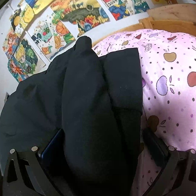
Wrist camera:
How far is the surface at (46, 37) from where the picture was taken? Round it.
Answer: The surface at (46, 37) lies at roughly 0.49 m from the camera.
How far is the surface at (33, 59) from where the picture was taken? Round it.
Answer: The surface at (33, 59) lies at roughly 0.60 m from the camera.
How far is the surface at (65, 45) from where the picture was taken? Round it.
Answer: The surface at (65, 45) lies at roughly 0.54 m from the camera.
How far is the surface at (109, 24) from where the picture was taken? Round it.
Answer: The surface at (109, 24) lies at roughly 0.43 m from the camera.
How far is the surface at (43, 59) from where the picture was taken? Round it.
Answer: The surface at (43, 59) lies at roughly 0.61 m from the camera.
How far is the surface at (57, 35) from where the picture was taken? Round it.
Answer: The surface at (57, 35) lies at roughly 0.49 m from the camera.
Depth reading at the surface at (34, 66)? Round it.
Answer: Seen from the camera, the surface at (34, 66) lies at a depth of 0.64 m.
